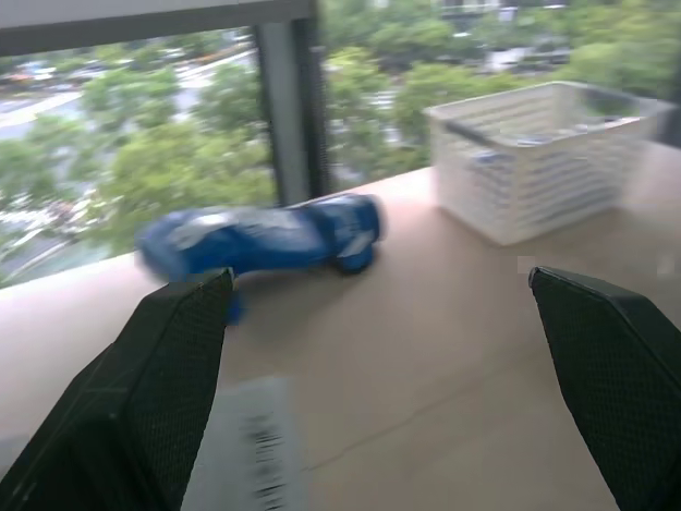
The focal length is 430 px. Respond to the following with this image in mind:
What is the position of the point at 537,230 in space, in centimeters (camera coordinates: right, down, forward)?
(21.2, -2.7, 46.0)

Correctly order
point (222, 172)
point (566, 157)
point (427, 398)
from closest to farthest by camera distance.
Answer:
point (427, 398) < point (566, 157) < point (222, 172)

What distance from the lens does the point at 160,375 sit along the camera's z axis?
6.5 cm

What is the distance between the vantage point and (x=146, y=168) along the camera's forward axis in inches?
35.44

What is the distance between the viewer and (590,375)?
0.255 feet

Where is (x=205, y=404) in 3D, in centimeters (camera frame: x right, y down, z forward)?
(-2.6, 2.9, 8.2)

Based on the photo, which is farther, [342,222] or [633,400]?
[342,222]

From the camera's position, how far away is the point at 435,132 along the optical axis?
50.2 cm

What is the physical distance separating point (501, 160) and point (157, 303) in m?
0.416

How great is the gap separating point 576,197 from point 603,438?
0.459 metres

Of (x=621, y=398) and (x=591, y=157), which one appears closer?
(x=621, y=398)

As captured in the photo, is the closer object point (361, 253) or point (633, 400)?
point (633, 400)

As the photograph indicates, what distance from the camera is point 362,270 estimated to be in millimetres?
445

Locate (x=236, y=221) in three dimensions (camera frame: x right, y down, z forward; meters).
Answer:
(-0.090, -0.029, 0.374)

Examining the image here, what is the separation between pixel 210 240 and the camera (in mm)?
357

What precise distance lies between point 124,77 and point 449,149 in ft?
2.163

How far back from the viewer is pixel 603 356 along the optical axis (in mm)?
74

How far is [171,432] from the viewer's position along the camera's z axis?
0.227 feet

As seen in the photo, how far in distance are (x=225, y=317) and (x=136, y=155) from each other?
2.974ft

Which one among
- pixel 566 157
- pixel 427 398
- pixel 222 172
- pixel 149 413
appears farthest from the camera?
pixel 222 172

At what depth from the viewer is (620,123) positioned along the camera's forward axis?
441mm

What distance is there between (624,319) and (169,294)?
7.9 cm

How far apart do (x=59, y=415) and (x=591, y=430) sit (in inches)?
3.41
